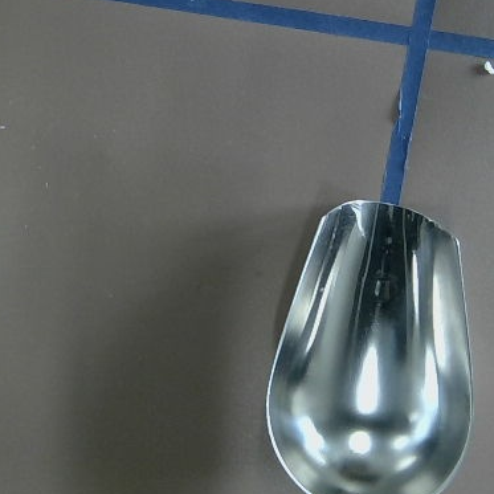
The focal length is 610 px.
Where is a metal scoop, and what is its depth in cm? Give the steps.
Pixel: (370, 383)
Endpoints: (274, 360), (469, 360)
Size in pixels = 469 - 274 = 195 px
Actual size ≈ 9.7 cm
Distance from the camera = focal length · actual size / size in pixels = 610 · 9.7 / 195 = 30.3 cm
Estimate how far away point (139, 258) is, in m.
0.334
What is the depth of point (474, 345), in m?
0.325
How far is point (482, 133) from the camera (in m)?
0.322
